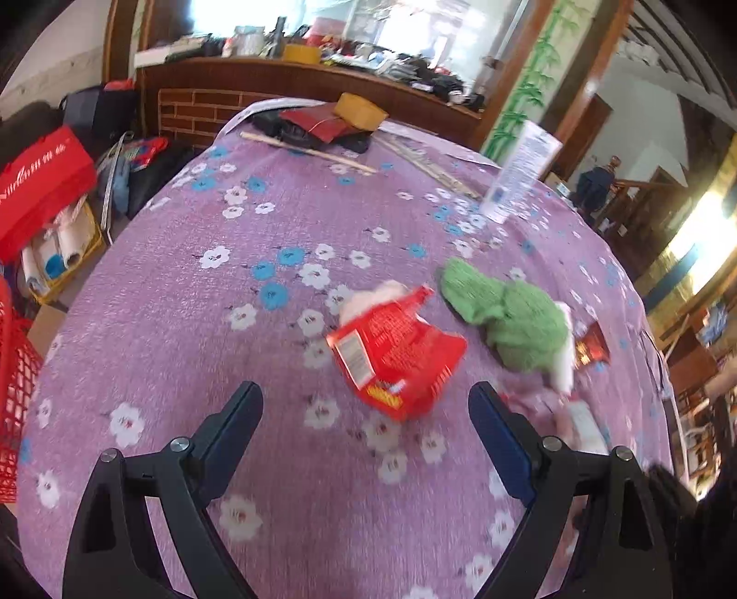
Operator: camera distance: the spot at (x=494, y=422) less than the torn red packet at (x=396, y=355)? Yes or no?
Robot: Yes
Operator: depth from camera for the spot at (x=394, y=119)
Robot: Around 66 cm.
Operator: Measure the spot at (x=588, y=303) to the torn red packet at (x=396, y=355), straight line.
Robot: That's roughly 36 cm.
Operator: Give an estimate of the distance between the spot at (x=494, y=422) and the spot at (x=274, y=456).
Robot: About 11 cm, straight-line.
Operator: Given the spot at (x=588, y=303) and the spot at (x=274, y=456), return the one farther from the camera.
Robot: The spot at (x=588, y=303) is the more distant one.
